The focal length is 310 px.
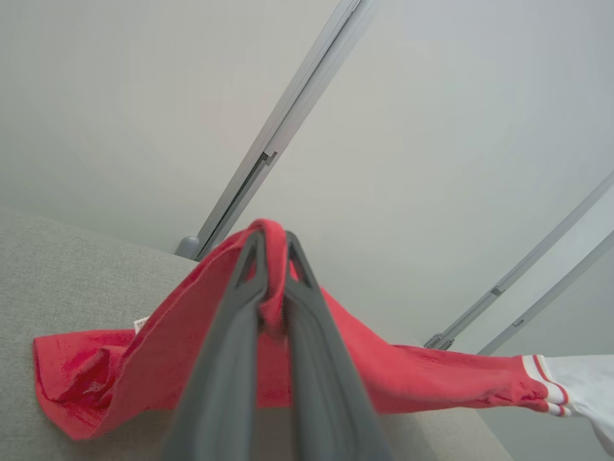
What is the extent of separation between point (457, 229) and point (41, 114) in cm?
103.5

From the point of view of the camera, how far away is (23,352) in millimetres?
193

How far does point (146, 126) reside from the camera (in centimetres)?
53.8

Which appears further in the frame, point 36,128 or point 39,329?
point 36,128

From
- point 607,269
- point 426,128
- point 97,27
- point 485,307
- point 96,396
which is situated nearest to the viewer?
point 96,396

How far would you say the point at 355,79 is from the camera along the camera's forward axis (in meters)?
0.63

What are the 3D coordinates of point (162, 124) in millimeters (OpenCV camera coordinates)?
(-266, -195, 546)

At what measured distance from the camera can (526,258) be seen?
3.810ft

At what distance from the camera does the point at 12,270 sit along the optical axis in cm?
23.5

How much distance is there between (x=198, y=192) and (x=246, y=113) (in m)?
0.19

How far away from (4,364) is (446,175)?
893 millimetres

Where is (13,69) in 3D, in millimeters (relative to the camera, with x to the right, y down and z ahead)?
(-455, -251, 424)

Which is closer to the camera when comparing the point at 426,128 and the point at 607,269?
the point at 426,128

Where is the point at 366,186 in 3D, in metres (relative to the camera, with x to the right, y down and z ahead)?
(0.143, -0.109, 0.777)

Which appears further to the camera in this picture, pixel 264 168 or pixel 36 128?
pixel 264 168

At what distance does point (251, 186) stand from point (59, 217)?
0.39 metres

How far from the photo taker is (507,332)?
3.953 feet

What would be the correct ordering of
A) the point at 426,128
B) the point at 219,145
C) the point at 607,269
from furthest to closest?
the point at 607,269
the point at 426,128
the point at 219,145

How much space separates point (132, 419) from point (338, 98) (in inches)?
24.27

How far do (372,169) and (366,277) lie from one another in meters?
0.35

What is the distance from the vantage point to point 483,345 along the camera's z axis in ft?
4.14

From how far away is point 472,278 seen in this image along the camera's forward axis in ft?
3.71

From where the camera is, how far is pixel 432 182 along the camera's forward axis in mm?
836
